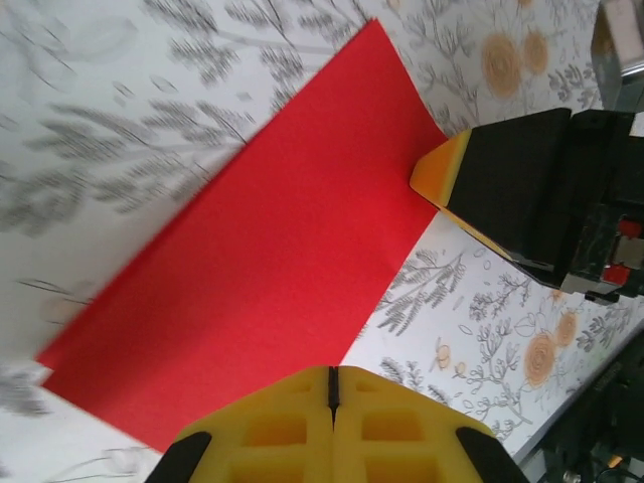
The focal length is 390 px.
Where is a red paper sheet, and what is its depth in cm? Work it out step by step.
Position in the image: (258, 287)
Endpoints: (120, 428), (429, 115)
Span in pixels = √((429 − 120)² + (428 − 115)²) = 440 px
Actual span ≈ 19.4 cm
Depth = focal length × actual span ÷ span in pixels = 390 × 19.4 ÷ 440 = 17.2 cm
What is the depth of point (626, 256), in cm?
11.7
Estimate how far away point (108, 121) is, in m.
0.126
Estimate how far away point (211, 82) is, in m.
0.144
